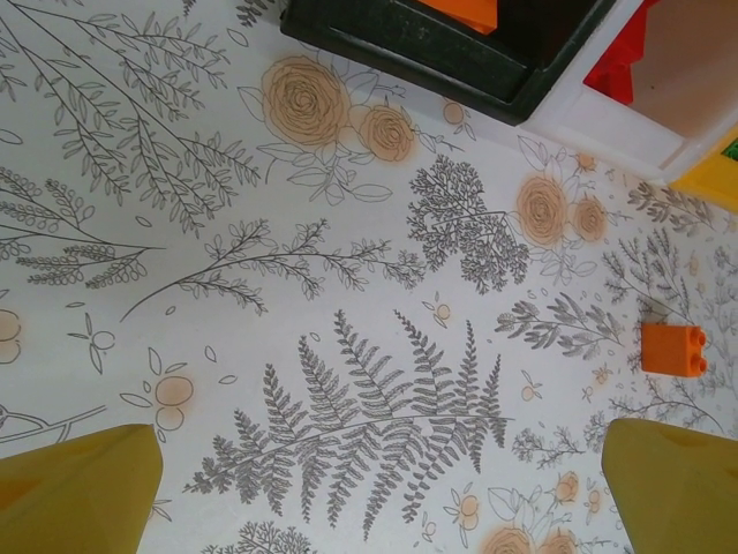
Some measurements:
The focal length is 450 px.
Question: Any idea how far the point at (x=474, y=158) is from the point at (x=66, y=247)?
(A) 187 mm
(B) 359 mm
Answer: A

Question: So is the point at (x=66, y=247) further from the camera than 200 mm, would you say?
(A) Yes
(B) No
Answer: B

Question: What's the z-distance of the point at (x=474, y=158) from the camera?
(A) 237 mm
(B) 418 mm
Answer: A

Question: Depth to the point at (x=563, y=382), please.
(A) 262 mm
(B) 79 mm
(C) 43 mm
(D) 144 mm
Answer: A

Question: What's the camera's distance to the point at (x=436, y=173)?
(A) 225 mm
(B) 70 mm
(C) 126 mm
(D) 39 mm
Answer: A

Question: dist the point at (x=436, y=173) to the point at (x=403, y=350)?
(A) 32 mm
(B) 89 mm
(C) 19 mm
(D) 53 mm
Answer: B

